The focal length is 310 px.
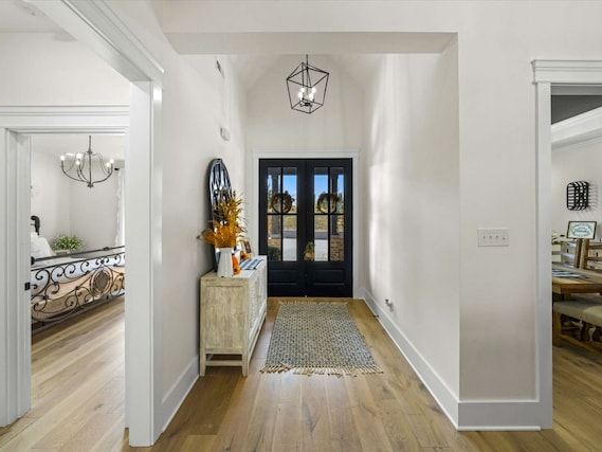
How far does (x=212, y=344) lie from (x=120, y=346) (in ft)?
4.31

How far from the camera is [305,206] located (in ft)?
16.8

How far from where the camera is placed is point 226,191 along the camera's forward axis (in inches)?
133

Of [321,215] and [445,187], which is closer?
[445,187]

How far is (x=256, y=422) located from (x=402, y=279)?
6.20ft

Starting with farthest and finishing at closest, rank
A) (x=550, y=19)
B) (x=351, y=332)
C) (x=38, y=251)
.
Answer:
(x=38, y=251) > (x=351, y=332) > (x=550, y=19)

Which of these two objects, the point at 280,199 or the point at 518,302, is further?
the point at 280,199

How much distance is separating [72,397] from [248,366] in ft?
4.20

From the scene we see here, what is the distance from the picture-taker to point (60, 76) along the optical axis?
6.63ft

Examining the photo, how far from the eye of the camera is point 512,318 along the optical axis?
6.41 ft

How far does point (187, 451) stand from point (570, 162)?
7331mm

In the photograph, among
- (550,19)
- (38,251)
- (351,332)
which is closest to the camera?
(550,19)

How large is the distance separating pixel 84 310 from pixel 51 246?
11.0 ft

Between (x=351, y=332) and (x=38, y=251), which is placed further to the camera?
(x=38, y=251)

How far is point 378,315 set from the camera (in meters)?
4.14

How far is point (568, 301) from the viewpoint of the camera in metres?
3.21

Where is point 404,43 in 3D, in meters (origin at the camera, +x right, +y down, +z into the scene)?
(0.67, -1.18, 2.05)

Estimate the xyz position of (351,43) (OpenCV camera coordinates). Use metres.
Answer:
(0.33, -1.18, 2.04)

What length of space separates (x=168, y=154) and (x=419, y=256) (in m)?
2.11

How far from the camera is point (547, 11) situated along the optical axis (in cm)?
193

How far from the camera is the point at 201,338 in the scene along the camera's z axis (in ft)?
8.46

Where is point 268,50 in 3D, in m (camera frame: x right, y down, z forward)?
(-0.22, -1.20, 2.14)

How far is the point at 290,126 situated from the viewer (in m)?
5.12
